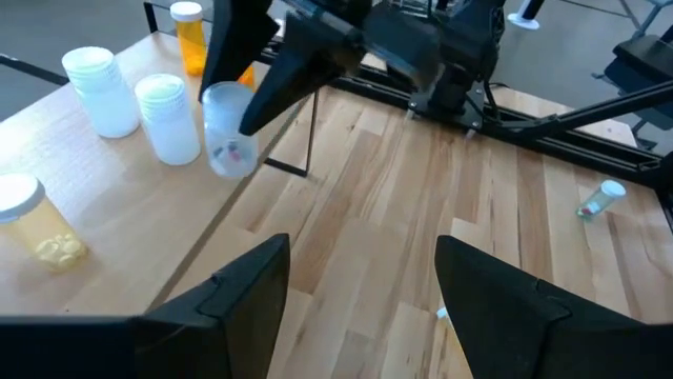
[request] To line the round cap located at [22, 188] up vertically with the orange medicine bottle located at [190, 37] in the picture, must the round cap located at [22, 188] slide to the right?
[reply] yes
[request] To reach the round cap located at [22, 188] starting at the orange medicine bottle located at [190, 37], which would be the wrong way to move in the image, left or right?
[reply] right
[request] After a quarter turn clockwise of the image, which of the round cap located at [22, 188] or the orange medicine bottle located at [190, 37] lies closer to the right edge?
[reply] the orange medicine bottle
